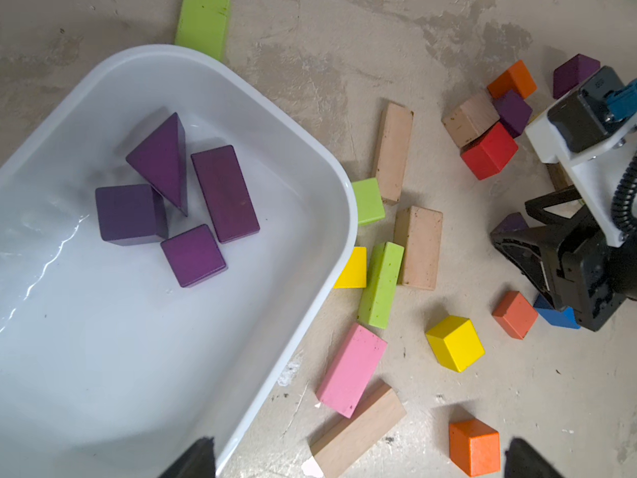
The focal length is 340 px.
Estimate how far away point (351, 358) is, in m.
0.255
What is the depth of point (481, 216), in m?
0.312
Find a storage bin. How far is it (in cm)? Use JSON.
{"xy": [260, 107], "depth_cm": 19.8}
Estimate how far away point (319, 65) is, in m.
0.271
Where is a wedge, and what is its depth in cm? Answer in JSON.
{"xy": [163, 158], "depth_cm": 20.9}
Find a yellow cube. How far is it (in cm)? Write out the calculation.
Position in the image: (456, 343)
Endpoints: (433, 354), (477, 332)
Size in the image = √((477 − 433)² + (354 − 332)²) = 49 px
Actual size ≈ 3.8 cm
Depth = focal length × actual size ÷ size in the image = 340 × 3.8 ÷ 49 = 26.4 cm
